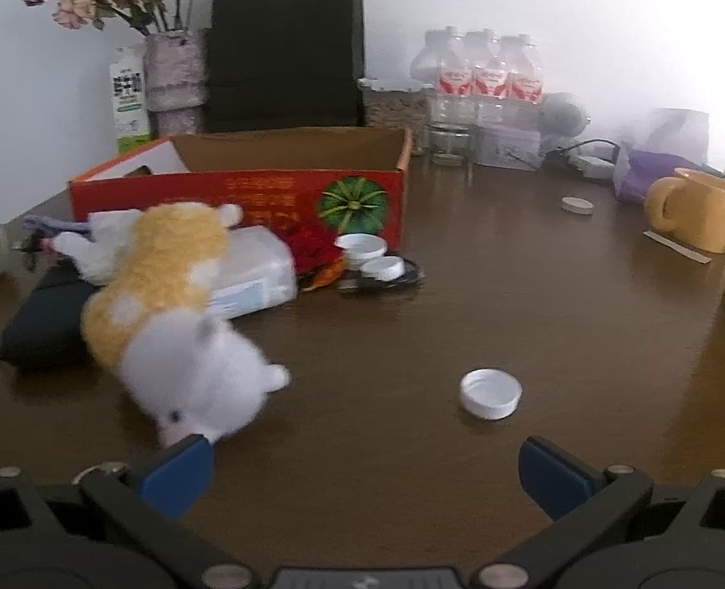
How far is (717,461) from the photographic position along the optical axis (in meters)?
0.189

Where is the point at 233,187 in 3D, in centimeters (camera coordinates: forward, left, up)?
(38.5, 11.0, 9.2)

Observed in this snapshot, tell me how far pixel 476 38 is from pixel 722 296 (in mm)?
592

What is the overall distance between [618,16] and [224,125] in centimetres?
74.3

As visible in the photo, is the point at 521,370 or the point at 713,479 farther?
the point at 521,370

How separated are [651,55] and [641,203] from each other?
370 mm

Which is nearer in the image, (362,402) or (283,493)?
(283,493)

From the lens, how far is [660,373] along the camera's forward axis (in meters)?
0.256

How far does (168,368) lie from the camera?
0.640ft

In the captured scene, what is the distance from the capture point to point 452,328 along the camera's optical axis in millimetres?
302

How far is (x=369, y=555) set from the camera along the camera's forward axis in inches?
6.40

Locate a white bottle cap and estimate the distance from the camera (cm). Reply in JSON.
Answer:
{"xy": [490, 393], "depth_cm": 23.2}

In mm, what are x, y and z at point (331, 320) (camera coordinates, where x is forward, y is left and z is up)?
(310, 21, -17)

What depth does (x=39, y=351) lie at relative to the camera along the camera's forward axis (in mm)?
245

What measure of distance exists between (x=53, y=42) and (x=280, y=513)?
45.91 inches

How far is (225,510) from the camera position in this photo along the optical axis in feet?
0.589

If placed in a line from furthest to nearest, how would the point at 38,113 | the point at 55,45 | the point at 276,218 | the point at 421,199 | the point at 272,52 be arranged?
1. the point at 38,113
2. the point at 55,45
3. the point at 272,52
4. the point at 421,199
5. the point at 276,218

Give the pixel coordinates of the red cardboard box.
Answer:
(240, 194)

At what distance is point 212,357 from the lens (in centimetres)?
19.2

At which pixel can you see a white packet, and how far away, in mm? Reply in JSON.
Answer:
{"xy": [256, 273], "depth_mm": 298}
